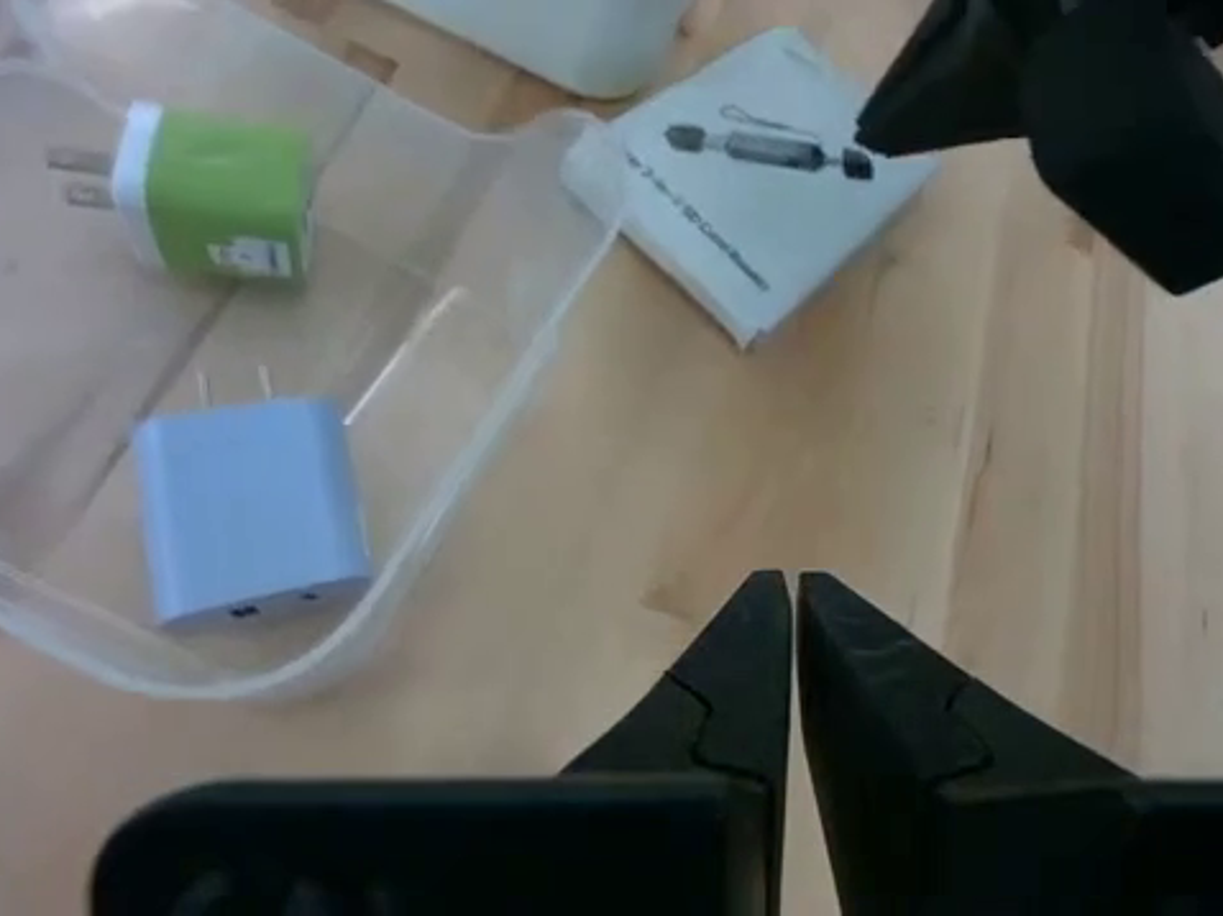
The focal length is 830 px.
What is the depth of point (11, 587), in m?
0.180
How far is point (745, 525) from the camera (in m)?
0.243
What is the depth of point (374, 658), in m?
0.198
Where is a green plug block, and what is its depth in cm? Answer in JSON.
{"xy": [211, 190], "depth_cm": 19.3}
